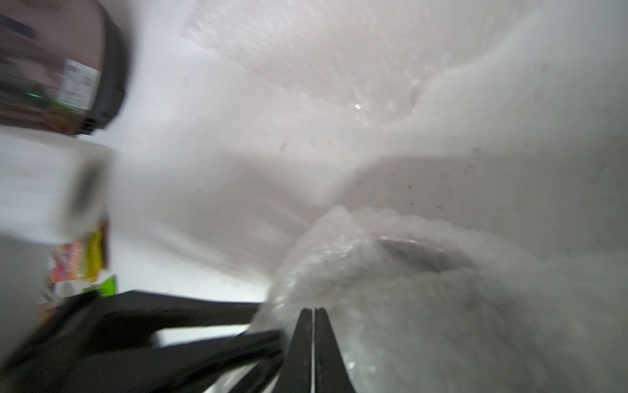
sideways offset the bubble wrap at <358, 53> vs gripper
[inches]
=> Right: 1.3 in
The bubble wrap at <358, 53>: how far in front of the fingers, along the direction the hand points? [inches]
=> 5.0 in
